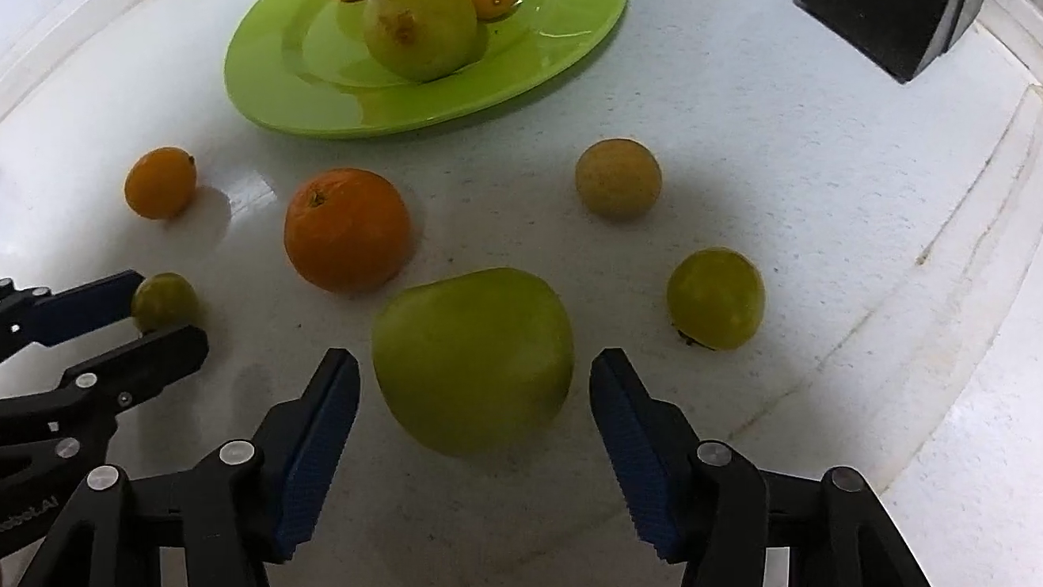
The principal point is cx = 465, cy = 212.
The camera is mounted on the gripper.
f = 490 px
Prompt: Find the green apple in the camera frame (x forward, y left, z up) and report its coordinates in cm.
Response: 9.7, 0.0, -2.8

